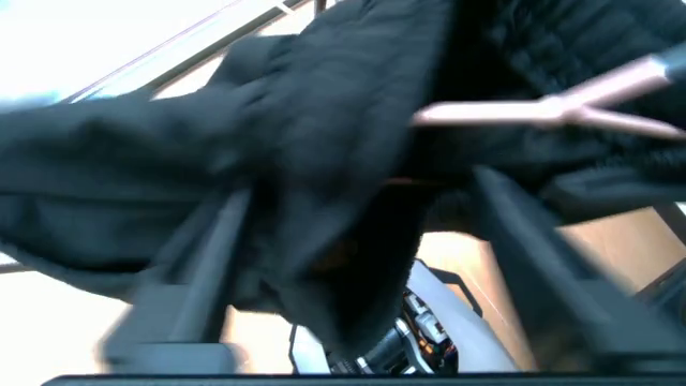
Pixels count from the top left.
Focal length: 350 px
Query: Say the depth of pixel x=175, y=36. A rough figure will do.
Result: 1233 millimeters
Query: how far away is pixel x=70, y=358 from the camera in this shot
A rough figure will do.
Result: 1067 millimeters
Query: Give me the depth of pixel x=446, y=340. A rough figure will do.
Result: 982 millimeters
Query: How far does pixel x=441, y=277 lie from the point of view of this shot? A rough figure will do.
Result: 1065 millimeters
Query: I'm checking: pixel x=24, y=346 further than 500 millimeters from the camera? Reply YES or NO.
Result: YES
